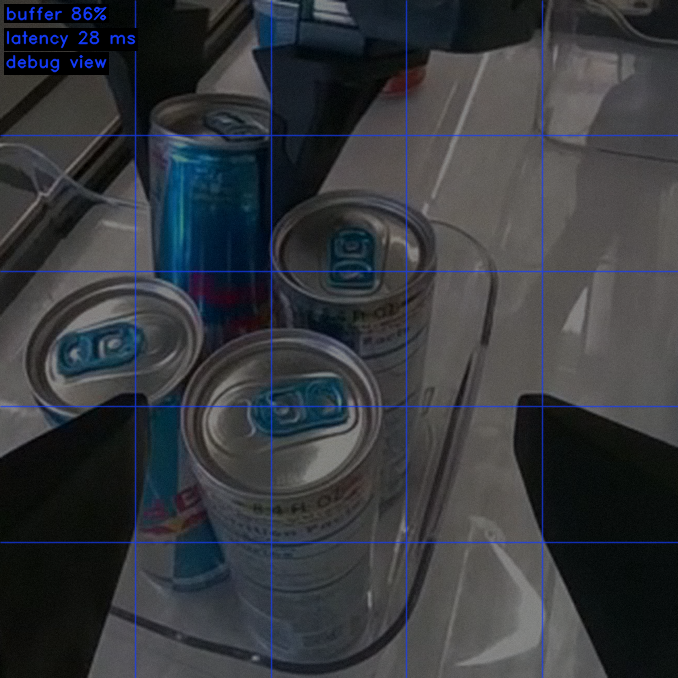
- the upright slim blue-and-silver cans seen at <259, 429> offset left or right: 0.6 inches left.
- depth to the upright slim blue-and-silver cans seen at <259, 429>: 6.8 inches.
